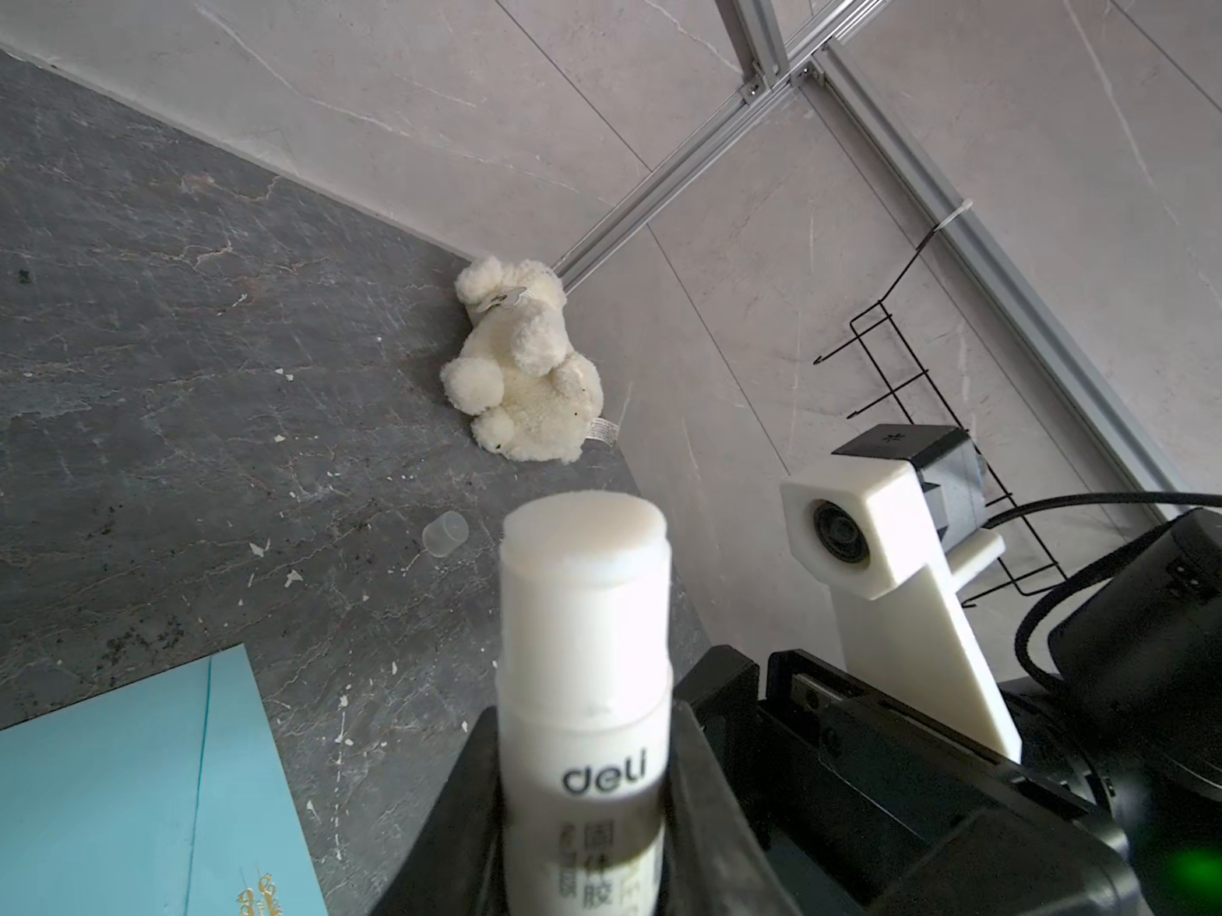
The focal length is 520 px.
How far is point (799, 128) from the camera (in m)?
0.692
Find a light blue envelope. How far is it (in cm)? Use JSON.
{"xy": [111, 815], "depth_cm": 20.6}
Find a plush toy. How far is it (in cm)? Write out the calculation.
Position in the image: (526, 387)
Endpoints: (514, 459), (535, 261)
Apparent size = sqrt((535 - 514)^2 + (459 - 261)^2) = 199 px
True size: about 20.7 cm
Depth = focal length * true size / apparent size = 520 * 20.7 / 199 = 54.1 cm
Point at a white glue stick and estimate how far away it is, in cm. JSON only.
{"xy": [583, 553], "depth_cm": 6.3}
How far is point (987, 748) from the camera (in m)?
0.136
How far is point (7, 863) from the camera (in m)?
0.182
